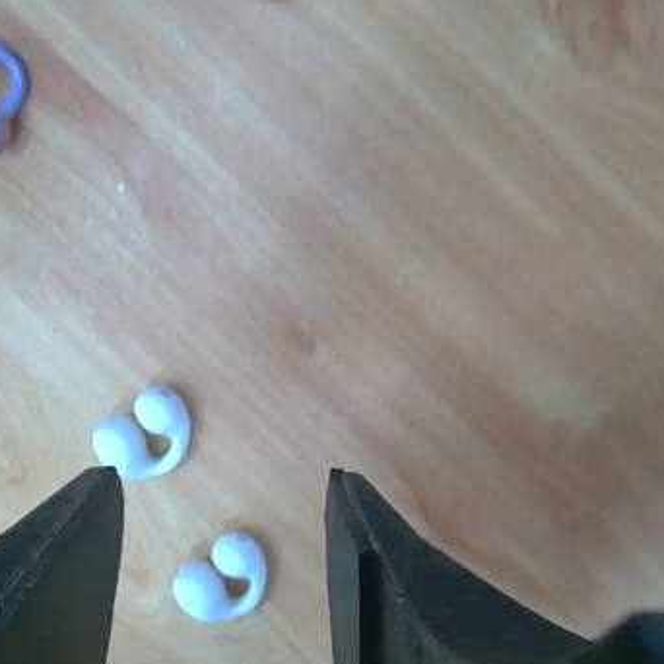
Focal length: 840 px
Not the length, the width: how wide is the white earbud at (x=204, y=602)? Don't use digits. two centimetres
What's your best estimate of how long the white earbud at (x=204, y=602) is? Don't use digits. three centimetres
Depth to the white earbud at (x=204, y=602), please. Don't use digits. twenty-three centimetres
